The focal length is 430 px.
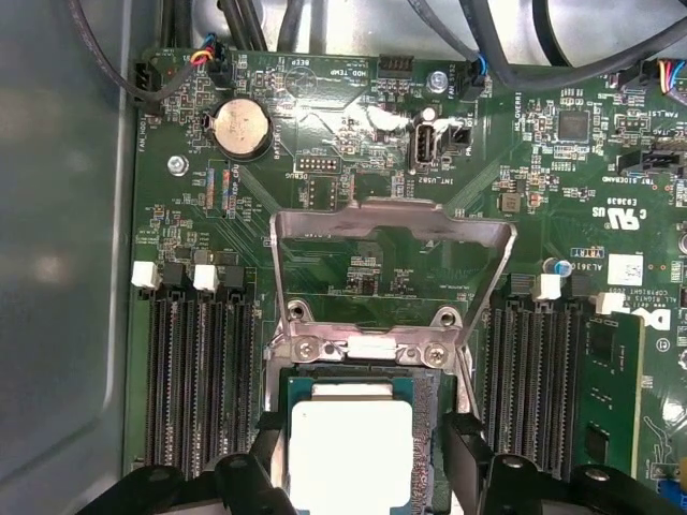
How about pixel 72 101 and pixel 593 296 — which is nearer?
pixel 72 101

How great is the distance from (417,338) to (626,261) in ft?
0.281

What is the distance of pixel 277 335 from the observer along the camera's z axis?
15.8cm

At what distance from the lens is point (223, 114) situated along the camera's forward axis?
15.3 cm

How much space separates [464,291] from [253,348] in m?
0.082

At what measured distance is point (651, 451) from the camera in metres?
0.160

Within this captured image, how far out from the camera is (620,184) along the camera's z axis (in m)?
0.160

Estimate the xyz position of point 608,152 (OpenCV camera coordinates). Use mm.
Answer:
(101, -42, 160)

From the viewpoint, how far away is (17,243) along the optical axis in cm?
10.7

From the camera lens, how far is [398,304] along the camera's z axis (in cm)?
16.0

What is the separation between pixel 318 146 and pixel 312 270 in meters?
0.047

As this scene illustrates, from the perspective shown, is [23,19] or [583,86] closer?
[23,19]

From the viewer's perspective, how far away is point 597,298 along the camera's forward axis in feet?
0.471

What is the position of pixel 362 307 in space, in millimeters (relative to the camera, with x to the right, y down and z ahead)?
(7, 17, 160)

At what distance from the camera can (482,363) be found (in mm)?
159

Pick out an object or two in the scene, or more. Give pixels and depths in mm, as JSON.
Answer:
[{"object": "raised metal load plate", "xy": [392, 230], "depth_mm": 162}, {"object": "cpu", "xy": [351, 452], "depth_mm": 143}]

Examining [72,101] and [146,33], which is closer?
[72,101]

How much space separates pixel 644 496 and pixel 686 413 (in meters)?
0.096
